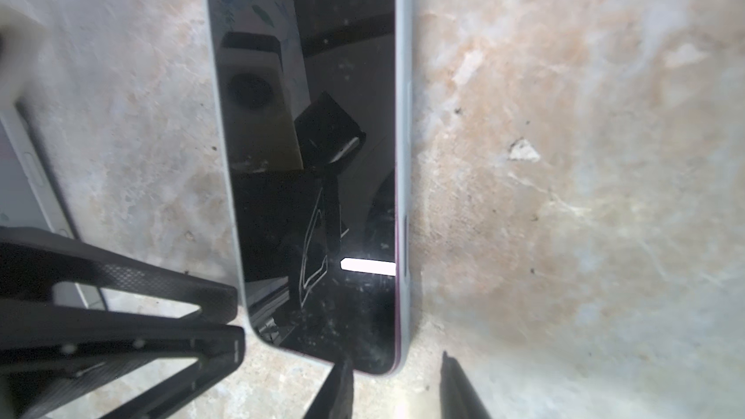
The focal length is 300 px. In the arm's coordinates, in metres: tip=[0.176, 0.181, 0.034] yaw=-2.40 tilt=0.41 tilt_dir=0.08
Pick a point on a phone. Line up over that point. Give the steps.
Phone: at (311, 3)
Going straight down, the gripper lands at: (410, 334)
Error right in the image ≈ -0.036 m
Error up in the image ≈ 0.110 m
Image right, in the arm's axes = (cos(yaw), sin(yaw)) = (cos(-2.40), sin(-2.40)) = (-0.737, -0.675)
Image up, in the arm's axes = (-sin(yaw), cos(yaw)) = (0.675, -0.737)
Move = error right × image right + error up × image up = -0.036 × (-0.737, -0.675) + 0.110 × (0.675, -0.737) = (0.101, -0.057) m
Goal = tip + move = (0.176, 0.181) + (0.101, -0.057) = (0.277, 0.124) m
Length of the move = √(0.101² + (-0.057)²) = 0.116 m
Lined up already (within 0.02 m)? 0.116 ≥ 0.02, so no
